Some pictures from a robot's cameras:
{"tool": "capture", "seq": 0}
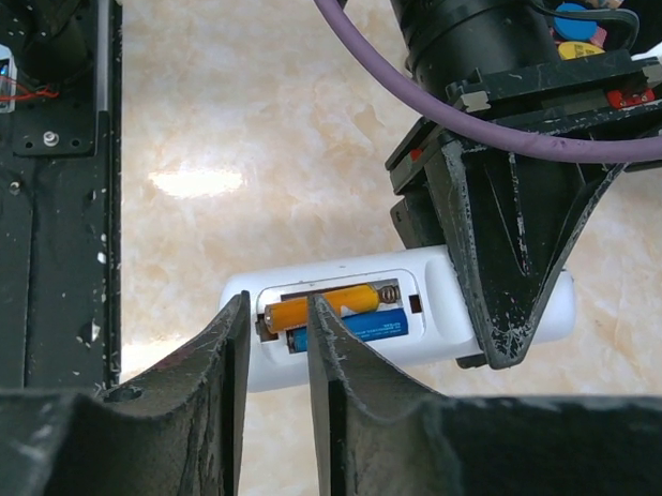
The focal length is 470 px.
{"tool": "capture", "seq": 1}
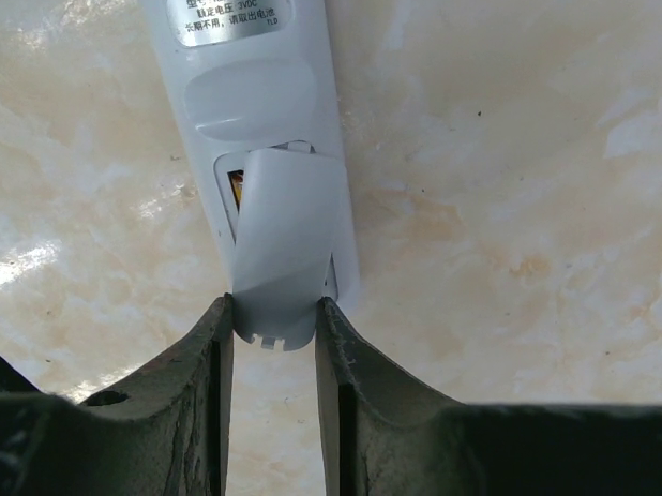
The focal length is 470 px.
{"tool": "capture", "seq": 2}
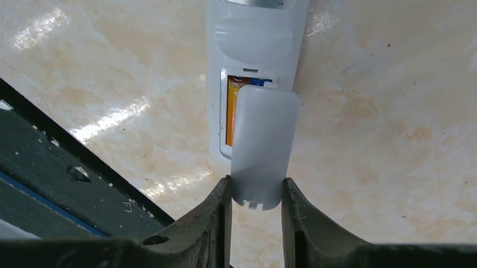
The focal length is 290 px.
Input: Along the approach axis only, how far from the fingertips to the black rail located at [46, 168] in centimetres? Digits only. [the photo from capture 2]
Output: 3.9
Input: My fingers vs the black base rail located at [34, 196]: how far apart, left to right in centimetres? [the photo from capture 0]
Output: 22.0 left
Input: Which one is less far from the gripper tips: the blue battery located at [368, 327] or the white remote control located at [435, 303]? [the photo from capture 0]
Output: blue battery
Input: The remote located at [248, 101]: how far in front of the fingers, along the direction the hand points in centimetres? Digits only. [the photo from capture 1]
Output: 2.0
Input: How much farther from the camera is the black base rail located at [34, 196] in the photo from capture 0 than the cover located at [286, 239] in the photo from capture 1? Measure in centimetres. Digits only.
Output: 27.5
